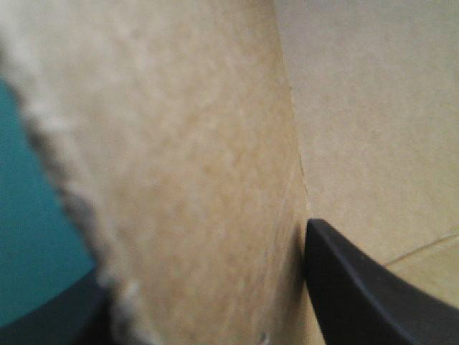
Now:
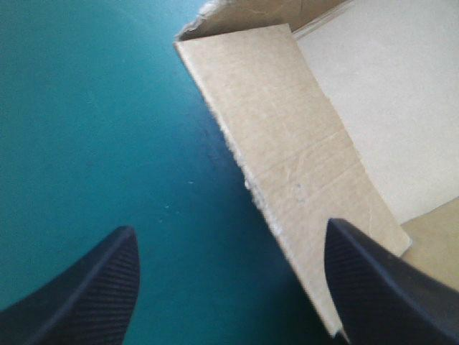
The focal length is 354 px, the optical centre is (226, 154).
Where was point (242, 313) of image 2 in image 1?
out of view
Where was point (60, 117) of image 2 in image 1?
out of view
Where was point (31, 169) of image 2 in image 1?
out of view
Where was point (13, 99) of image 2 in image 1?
out of view
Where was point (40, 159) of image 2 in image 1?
out of view
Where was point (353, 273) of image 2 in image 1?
on the gripper
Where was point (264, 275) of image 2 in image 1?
out of view
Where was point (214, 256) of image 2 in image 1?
out of view
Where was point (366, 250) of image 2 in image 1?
on the gripper
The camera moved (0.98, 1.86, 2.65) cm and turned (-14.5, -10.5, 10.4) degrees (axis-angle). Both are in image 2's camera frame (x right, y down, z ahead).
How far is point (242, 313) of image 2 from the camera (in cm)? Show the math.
Same point in image 1: out of view, so can't triangulate
Depth by eye ≈ 28.8 cm
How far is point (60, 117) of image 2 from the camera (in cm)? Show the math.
Same point in image 1: out of view, so can't triangulate
Depth by eye ≈ 31.1 cm
